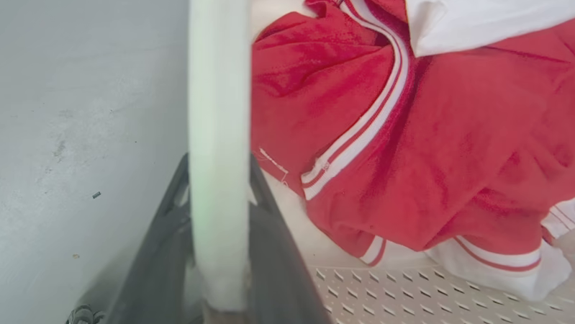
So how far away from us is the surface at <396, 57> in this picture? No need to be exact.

Its depth is about 24cm.

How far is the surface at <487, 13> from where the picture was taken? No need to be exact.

Maybe 23cm.

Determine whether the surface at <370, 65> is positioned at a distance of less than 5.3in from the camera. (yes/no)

No.

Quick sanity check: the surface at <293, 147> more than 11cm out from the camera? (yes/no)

Yes.

